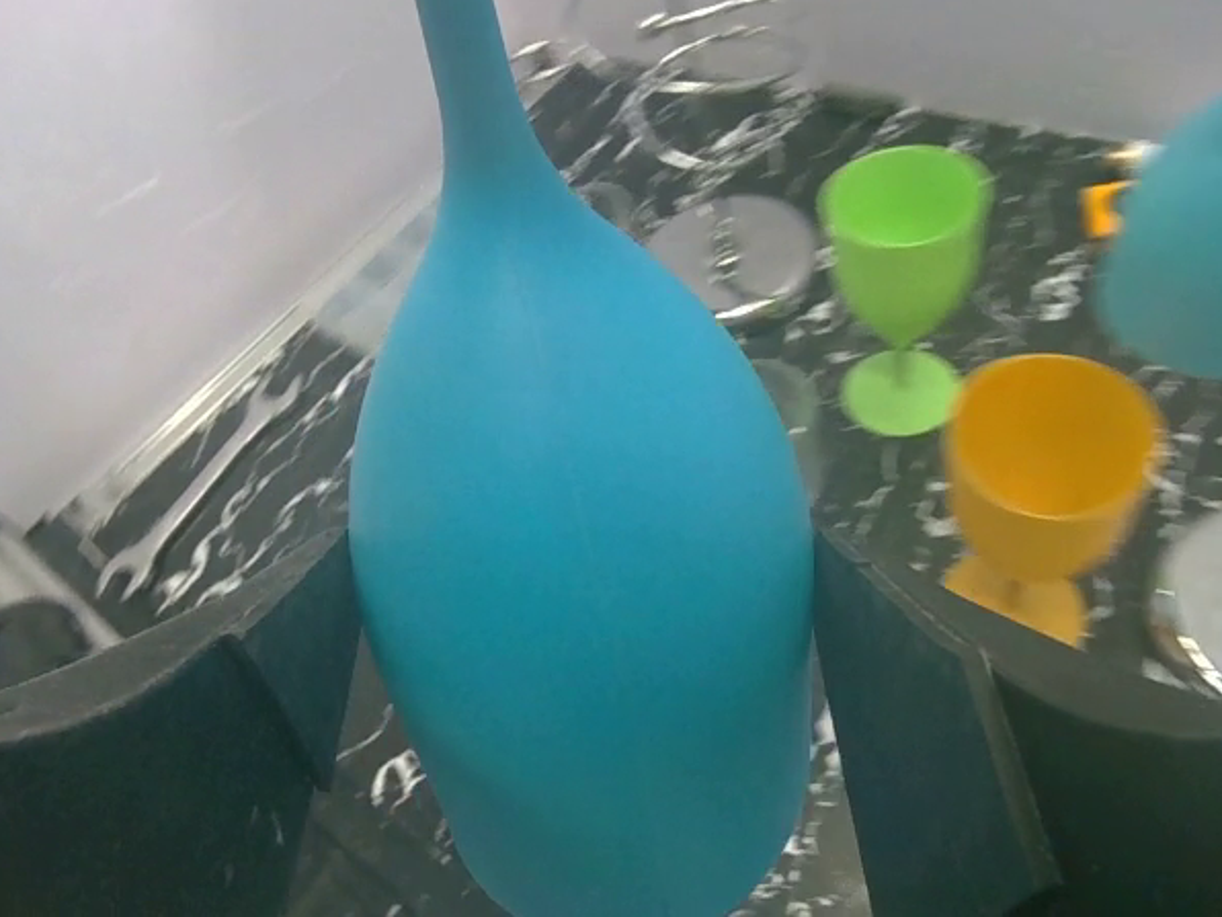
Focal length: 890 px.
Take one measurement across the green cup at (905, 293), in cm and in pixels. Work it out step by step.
True size ≈ 18.5 cm
Edges: (905, 146), (905, 435)
Size in the image = 435 - 146 = 289 px
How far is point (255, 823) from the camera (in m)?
0.098
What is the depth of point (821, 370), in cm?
63.2
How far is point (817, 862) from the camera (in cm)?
44.1
